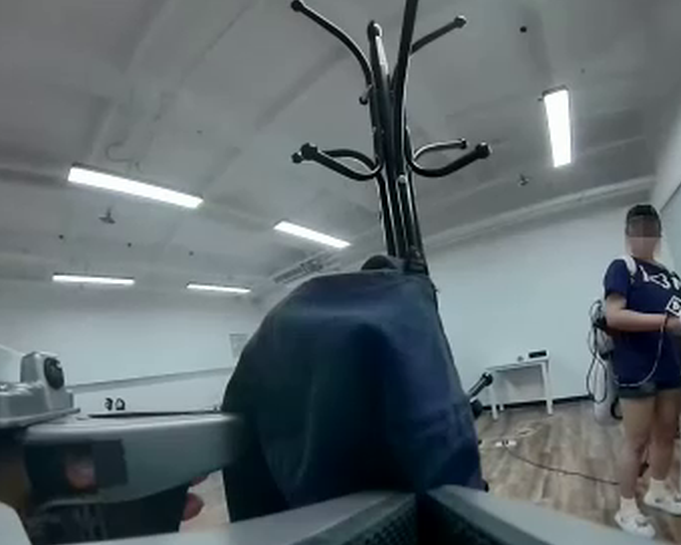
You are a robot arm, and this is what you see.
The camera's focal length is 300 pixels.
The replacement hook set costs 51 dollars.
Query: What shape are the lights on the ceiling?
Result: Long, thin rectangles
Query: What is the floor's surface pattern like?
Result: Wood-grain planks
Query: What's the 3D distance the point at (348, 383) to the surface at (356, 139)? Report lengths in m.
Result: Best guess: 4.01 m.
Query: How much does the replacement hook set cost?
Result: The replacement hook set costs 51 dollars.
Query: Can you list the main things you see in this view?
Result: I see a coat rack, a dark blue fabric item, a person, a small white table and ceiling lights.
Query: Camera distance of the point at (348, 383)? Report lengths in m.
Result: It's roughly 0.10 m from the lens.
